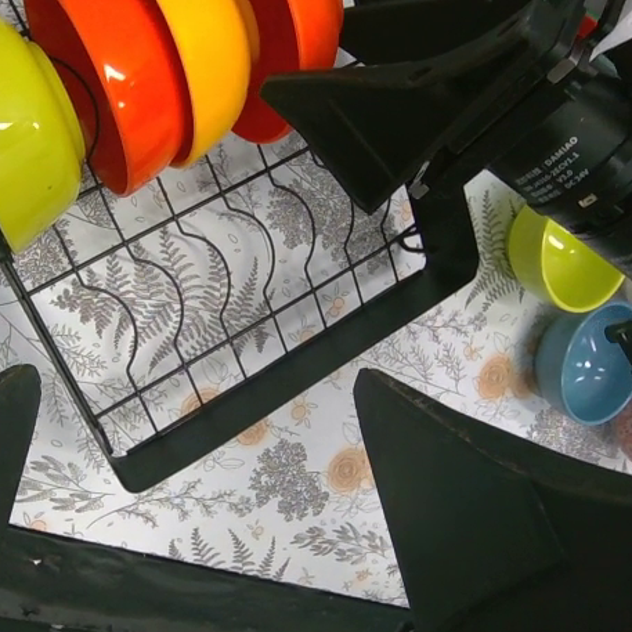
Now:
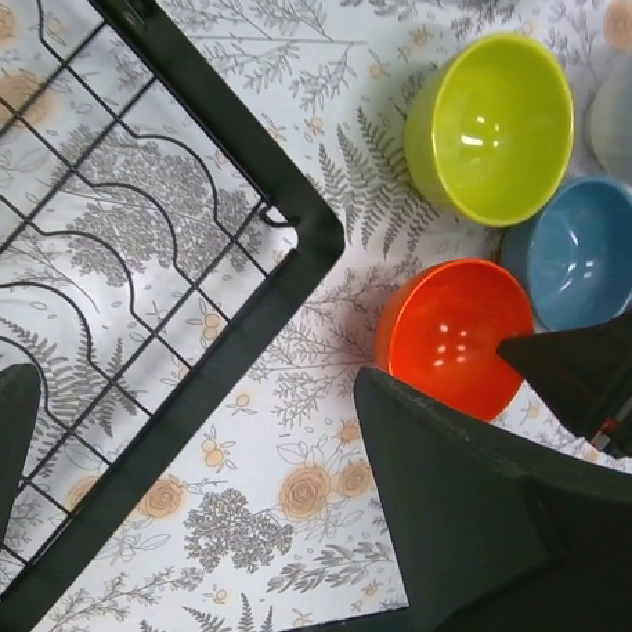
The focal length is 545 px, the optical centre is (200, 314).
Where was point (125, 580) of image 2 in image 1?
[198, 486]
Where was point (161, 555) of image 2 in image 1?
[231, 476]
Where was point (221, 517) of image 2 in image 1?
[284, 464]
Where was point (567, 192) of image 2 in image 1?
[604, 310]
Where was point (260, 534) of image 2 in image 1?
[305, 491]
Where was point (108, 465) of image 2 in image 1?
[226, 384]
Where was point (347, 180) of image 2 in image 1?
hidden
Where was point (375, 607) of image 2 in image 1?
[359, 593]
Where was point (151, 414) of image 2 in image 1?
[273, 356]
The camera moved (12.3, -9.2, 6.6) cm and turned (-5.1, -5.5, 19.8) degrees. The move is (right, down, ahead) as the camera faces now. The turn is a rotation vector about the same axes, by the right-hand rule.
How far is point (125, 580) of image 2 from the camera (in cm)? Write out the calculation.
Match in image 1: (198, 486)
Lens distortion: small
With the camera's turn undone = (198, 486) rotated by (5.1, 5.5, -19.8) degrees = (298, 418)
Disparity in x = 298 − 125 = 173 px
Pixels from centre = 298 − 200 = 98 px
Depth = (focal length × move right − pixels from centre × move ahead) ÷ disparity = (545 × 12.3 − 98 × 6.6) ÷ 173 = (6703.5 − 646.8) ÷ 173 = 6056.7 ÷ 173 = 35.0 cm
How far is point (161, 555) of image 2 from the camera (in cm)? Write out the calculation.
Match in image 1: (231, 476)
Lens distortion: small
With the camera's turn undone = (231, 476) rotated by (5.1, 5.5, -19.8) degrees = (326, 399)
Disparity in x = 326 − 161 = 165 px
Pixels from centre = 326 − 200 = 126 px
Depth = (focal length × move right − pixels from centre × move ahead) ÷ disparity = (545 × 12.3 − 126 × 6.6) ÷ 165 = (6703.5 − 831.6) ÷ 165 = 5871.9 ÷ 165 = 35.6 cm
